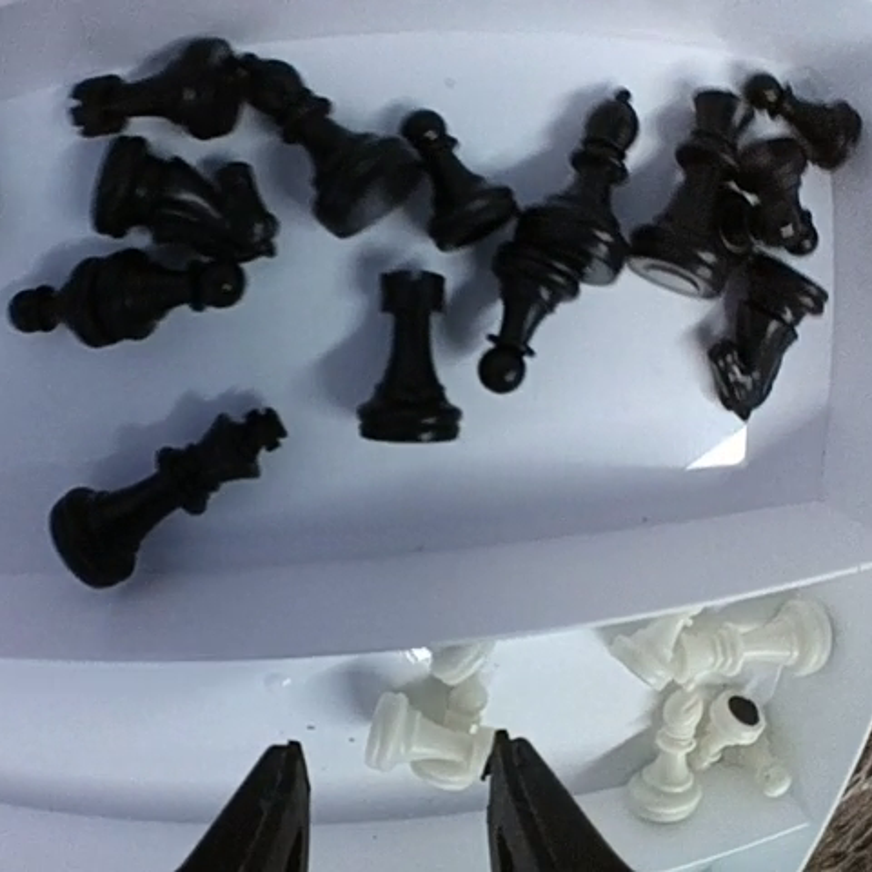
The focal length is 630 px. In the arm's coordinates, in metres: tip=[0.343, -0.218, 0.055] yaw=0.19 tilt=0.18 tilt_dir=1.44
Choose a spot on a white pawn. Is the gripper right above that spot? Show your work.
White pawn: pixel (663, 791)
Going straight down, the gripper lands at: (388, 653)
Gap right in the image ≈ 0.068 m
Gap up in the image ≈ -0.044 m
Image right, in the arm's axes = (cos(yaw), sin(yaw)) = (cos(0.19), sin(0.19)) = (0.982, 0.189)
Image up, in the arm's axes = (-sin(yaw), cos(yaw)) = (-0.189, 0.982)
Move = gap right × image right + gap up × image up = 0.068 × (0.982, 0.189) + (-0.044) × (-0.189, 0.982) = (0.075, -0.030) m
New position = tip + move = (0.343, -0.218) + (0.075, -0.030) = (0.418, -0.248) m
Length of the move = √(0.075² + (-0.030)²) = 0.081 m
Lined up (within 0.02 m)? 0.081 ≥ 0.02, so no
